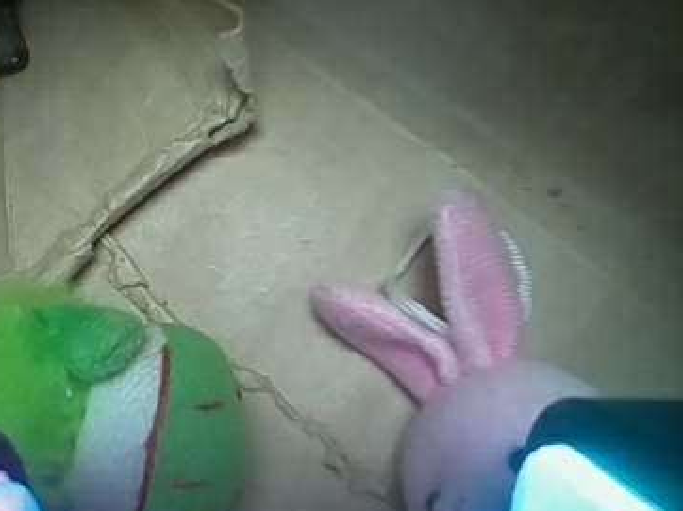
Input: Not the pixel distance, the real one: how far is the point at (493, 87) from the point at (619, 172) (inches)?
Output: approx. 1.2 in
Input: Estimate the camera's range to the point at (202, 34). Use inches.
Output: approx. 5.1 in
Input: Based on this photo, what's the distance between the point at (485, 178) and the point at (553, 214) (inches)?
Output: approx. 0.6 in
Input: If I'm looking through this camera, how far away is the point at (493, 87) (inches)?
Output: approx. 5.3 in
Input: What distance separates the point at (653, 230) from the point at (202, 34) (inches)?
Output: approx. 4.0 in
